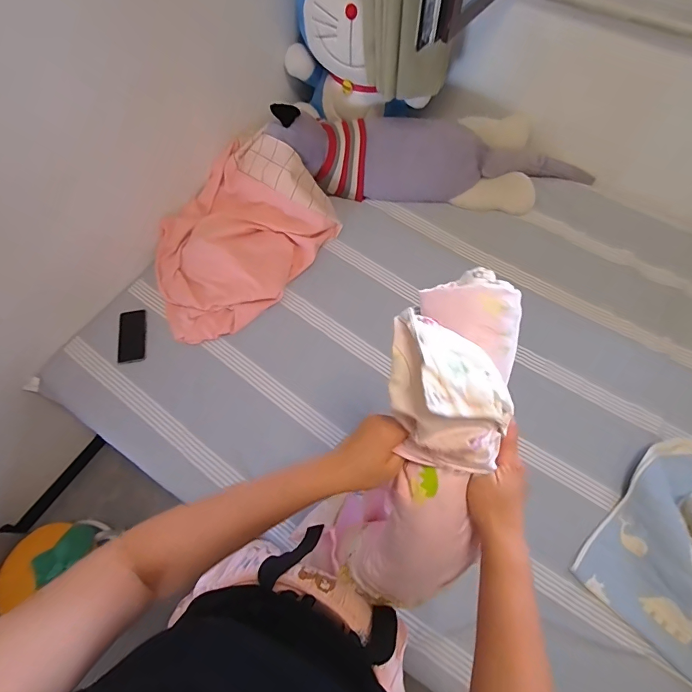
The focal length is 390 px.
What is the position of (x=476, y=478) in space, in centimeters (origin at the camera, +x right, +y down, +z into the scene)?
(12.7, 13.0, 38.6)

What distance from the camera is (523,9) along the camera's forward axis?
1022mm

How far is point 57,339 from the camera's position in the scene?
1002 mm

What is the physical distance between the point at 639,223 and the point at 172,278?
140.4cm

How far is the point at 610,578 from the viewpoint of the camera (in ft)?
2.809

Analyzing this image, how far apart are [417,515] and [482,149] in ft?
3.745

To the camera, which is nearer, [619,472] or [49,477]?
[619,472]

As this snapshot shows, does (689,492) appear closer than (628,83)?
Yes

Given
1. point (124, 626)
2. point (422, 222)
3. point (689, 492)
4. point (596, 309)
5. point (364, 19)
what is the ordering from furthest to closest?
point (422, 222), point (596, 309), point (364, 19), point (689, 492), point (124, 626)

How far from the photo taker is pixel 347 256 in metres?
1.227

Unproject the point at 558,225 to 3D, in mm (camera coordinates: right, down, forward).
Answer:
(660, -375, 1229)

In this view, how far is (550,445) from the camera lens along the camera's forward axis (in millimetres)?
1087

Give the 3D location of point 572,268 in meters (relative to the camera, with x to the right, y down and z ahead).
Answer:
(0.697, -0.239, 1.213)

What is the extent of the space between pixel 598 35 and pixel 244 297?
1.162 m

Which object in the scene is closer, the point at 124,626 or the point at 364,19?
the point at 124,626

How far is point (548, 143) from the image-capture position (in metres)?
1.222

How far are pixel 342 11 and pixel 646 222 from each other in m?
1.068

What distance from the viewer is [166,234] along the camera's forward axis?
1.160 metres

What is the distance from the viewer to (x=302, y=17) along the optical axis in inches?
44.78

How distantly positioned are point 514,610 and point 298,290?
3.205 ft

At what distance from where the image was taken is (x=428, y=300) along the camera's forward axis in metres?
0.405

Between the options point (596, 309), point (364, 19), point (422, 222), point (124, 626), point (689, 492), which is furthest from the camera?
point (422, 222)

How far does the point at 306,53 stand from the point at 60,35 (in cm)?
90.7
